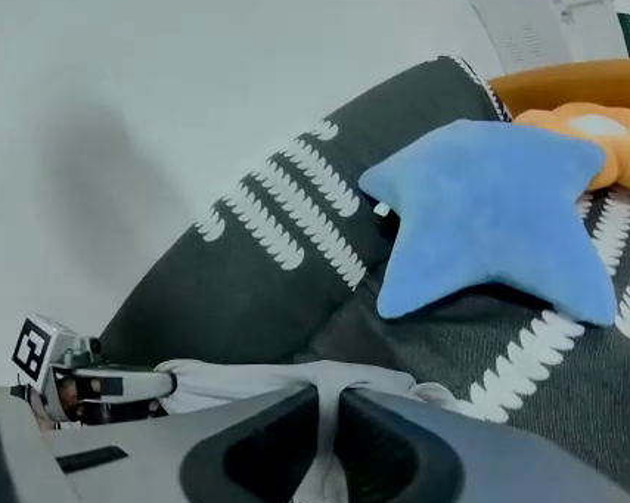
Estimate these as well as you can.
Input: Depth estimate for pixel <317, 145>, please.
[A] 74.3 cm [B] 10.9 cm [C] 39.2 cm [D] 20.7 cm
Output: C
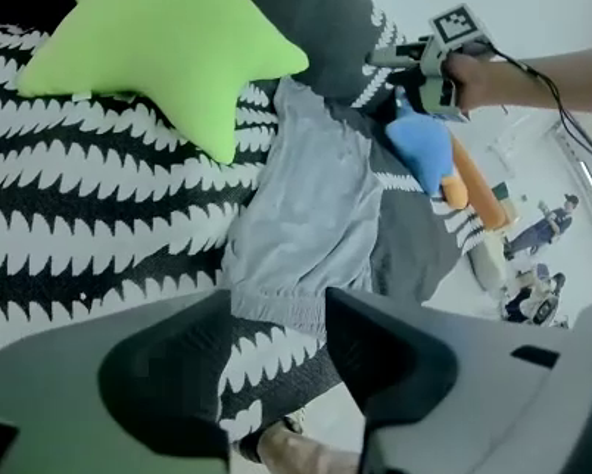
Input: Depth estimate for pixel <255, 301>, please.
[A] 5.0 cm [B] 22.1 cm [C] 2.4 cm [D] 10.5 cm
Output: B
